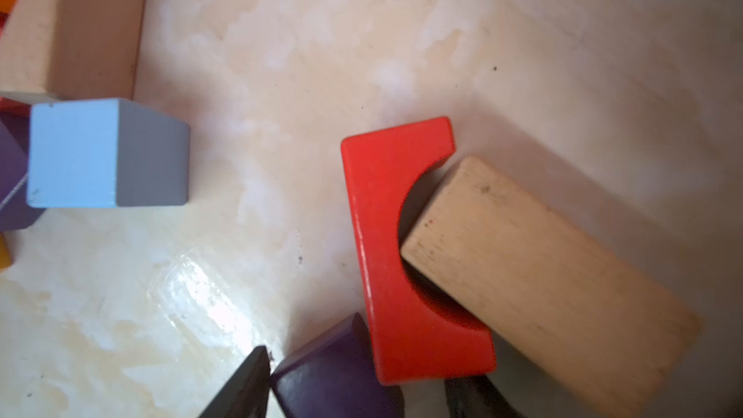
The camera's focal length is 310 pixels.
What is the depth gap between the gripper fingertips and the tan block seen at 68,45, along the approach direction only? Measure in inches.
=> ~1.7 inches
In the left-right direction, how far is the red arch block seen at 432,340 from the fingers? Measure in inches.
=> 0.7 inches to the right
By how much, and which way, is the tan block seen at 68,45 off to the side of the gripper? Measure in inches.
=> 3.6 inches to the left
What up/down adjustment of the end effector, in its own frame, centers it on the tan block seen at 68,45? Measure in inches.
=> 3.3 inches up
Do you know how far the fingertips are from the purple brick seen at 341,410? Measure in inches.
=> ~0.6 inches
